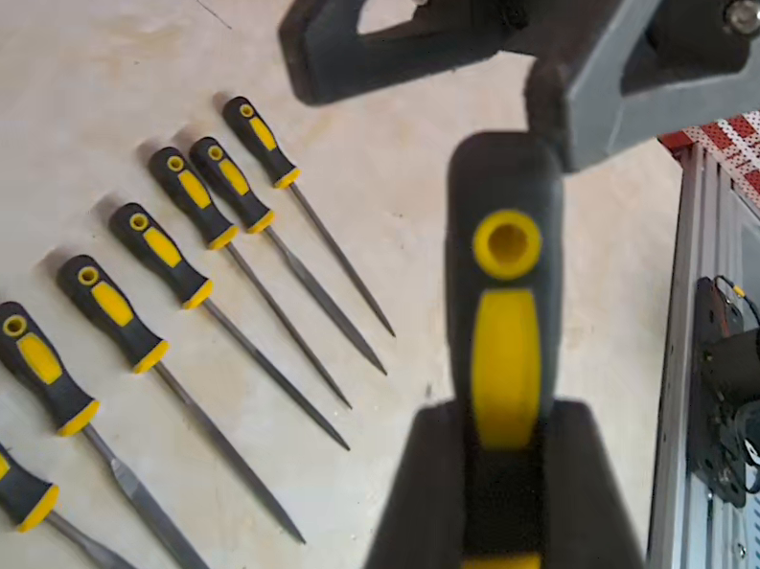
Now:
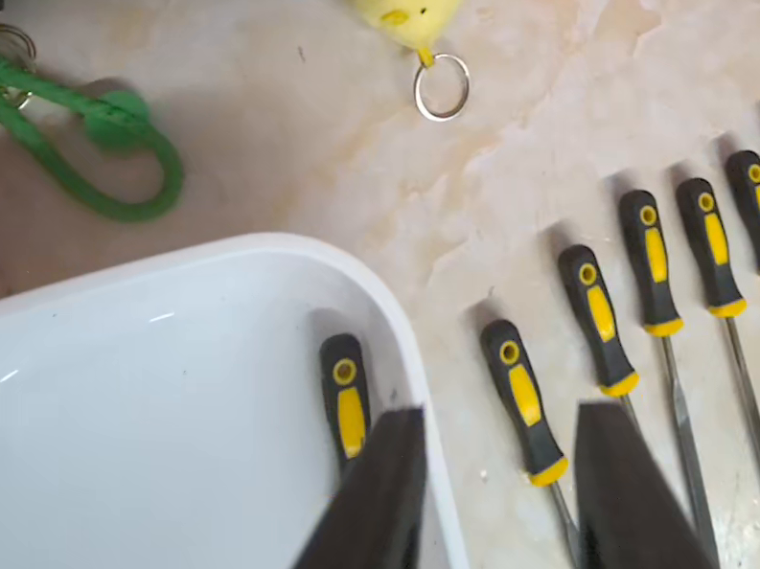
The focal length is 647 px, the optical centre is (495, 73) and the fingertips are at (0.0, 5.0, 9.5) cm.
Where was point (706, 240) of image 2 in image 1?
[103, 309]
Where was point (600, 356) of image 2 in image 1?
[1, 499]
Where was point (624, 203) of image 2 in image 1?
out of view
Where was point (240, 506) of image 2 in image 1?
out of view
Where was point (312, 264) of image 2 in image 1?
out of view
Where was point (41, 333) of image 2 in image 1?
out of view
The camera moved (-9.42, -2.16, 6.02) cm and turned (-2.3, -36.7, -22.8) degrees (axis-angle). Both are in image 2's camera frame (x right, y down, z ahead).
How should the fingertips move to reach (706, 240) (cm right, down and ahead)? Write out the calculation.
Same point in image 1: (103, 309)
Lens distortion: small
With the camera's turn undone = (103, 309) rotated by (2.3, 36.7, 22.8) degrees = (506, 178)
Disparity in x = 506 - 706 = -200 px
Pixels from centre = 506 - 495 = 11 px
Depth = (focal length · move right - pixels from centre · move ahead) / disparity = (647 · (-9.42) - 11 · 6.02) / (-200) = (-6094.74 - 66.22) / (-200) = -6160.96 / (-200) = 30.8 cm
Right of the camera ≈ 10.0 cm
Down from the camera ≈ 7.5 cm
From the fingertips = (right, down, depth) - fingertips = (10.0, 7.5, 30.8) - (0.0, 5.0, 9.5) = (10.0, 2.5, 21.3) cm
Is that point where the fingertips would close? no
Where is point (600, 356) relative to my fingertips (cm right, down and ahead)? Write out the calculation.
Same point in image 1: (1, 499)
Lens distortion: small
With the camera's turn undone = (1, 499) rotated by (2.3, 36.7, 22.8) degrees = (400, 269)
Disparity in x = 400 - 600 = -200 px
Pixels from centre = 400 - 495 = -95 px
Depth = (focal length · move right - pixels from centre · move ahead) / disparity = (647 · (-9.42) - (-95) · 6.02) / (-200) = (-6094.74 - (-571.9)) / (-200) = -5522.84 / (-200) = 27.6 cm
Right of the camera ≈ 4.5 cm
Down from the camera ≈ 11.3 cm
From the fingertips = (right, down, depth) - fingertips = (4.5, 11.3, 27.6) - (0.0, 5.0, 9.5) = (4.5, 6.3, 18.1) cm
Is that point where the fingertips would close? no
